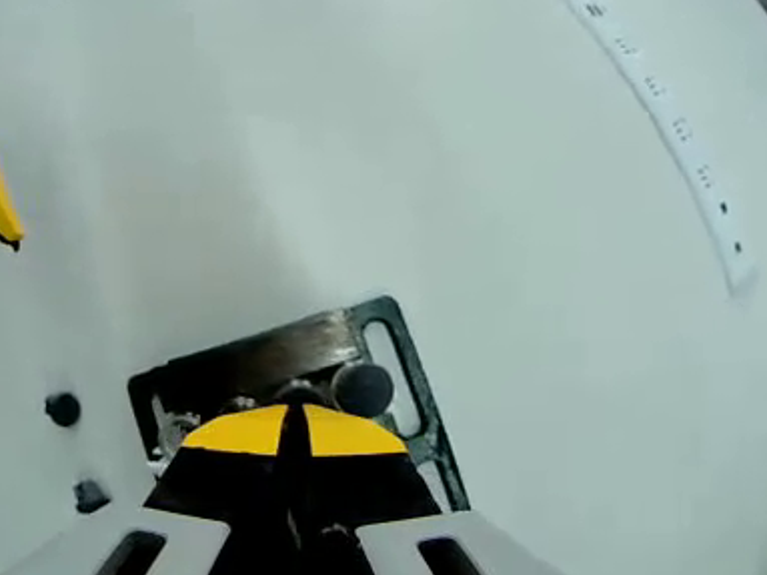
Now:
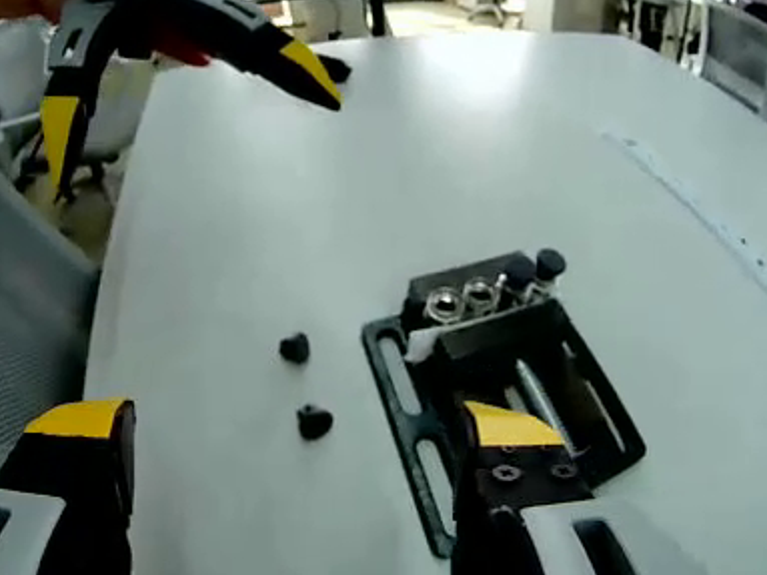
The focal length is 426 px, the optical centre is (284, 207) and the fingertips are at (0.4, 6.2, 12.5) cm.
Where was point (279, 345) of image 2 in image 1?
[45, 405]
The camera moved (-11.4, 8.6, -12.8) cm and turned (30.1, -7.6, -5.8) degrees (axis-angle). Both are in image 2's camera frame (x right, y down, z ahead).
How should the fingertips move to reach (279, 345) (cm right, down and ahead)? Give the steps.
Match in image 1: (45, 405)
Lens distortion: too large to triangulate
Estimated depth ≈ 24.6 cm
Right of the camera ≈ -0.3 cm
Down from the camera ≈ 8.3 cm
Offset = (right, down, depth) - fingertips = (-0.3, 8.3, 24.6) - (0.4, 6.2, 12.5) = (-0.7, 2.1, 12.1) cm
Between the fingers? no
